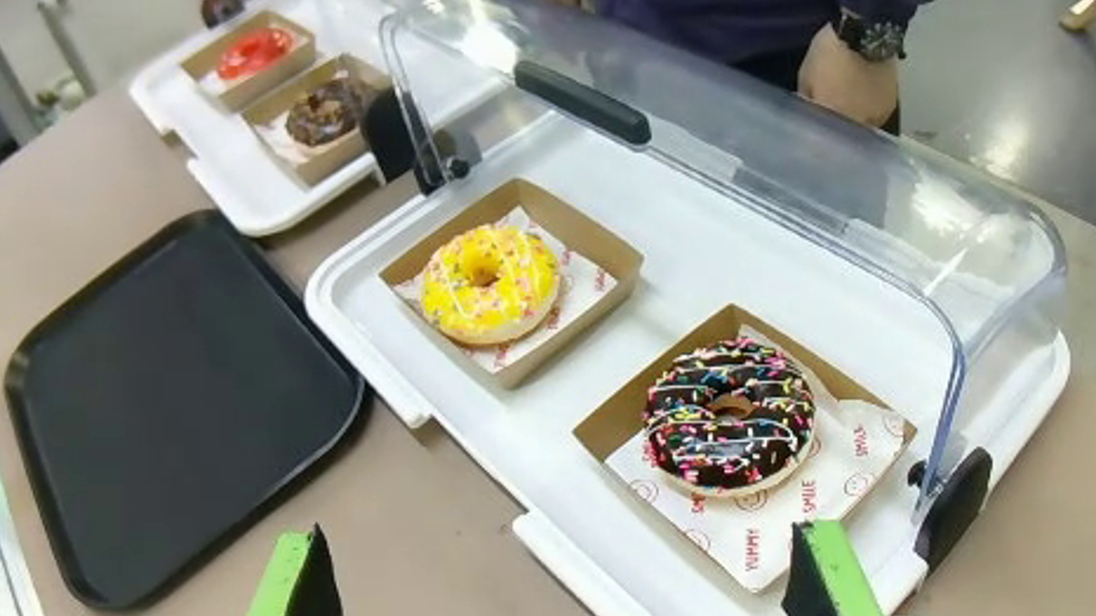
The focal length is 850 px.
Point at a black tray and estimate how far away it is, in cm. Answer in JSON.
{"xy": [177, 393], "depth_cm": 57.9}
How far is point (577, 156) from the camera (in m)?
0.686
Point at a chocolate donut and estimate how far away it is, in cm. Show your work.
Position in the image: (732, 412)
Edge pixels: (648, 444), (809, 391)
Size in pixels = √((809 − 648)² + (444 − 391)²) = 169 px
Physical size ≈ 9.0 cm
Depth = focal length × physical size / size in pixels = 850 × 9.0 / 169 = 45.3 cm
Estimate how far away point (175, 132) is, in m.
0.807
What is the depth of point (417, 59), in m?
0.584
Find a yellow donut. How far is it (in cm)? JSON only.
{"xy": [490, 283], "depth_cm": 56.6}
